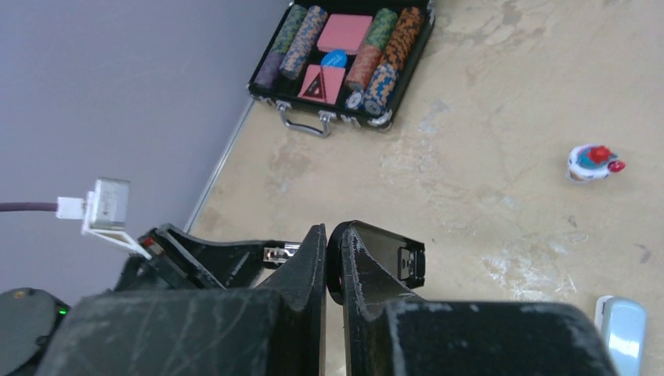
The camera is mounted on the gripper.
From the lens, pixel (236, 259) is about 0.33 meters away.
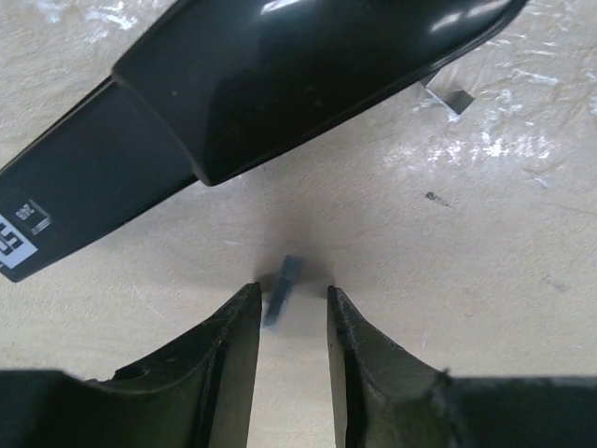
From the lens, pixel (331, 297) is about 0.13 meters away.
